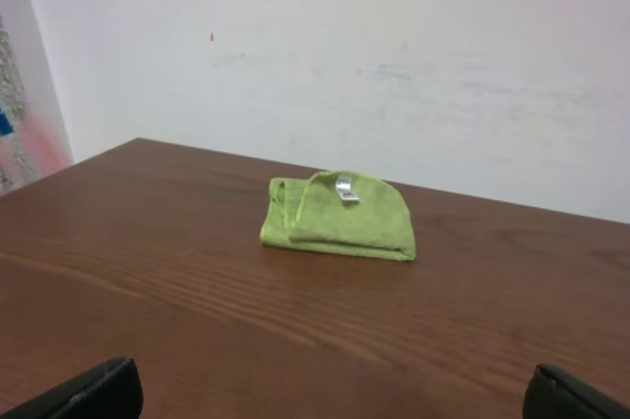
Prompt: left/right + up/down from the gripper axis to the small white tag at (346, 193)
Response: Move the gripper 1.7cm right and 10.3cm down.

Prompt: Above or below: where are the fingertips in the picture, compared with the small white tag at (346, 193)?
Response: The fingertips appear below the small white tag at (346, 193) in the picture.

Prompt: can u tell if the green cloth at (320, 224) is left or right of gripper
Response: Left.

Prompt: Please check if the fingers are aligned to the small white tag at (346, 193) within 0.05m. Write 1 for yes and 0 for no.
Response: 0

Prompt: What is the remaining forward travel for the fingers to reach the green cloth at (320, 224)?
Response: 34.3cm along the approach axis.

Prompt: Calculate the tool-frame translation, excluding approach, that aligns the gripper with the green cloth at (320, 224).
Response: Move 1.2cm left and 12.0cm down.

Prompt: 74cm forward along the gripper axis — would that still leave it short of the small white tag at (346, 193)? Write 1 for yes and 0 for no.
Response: 0

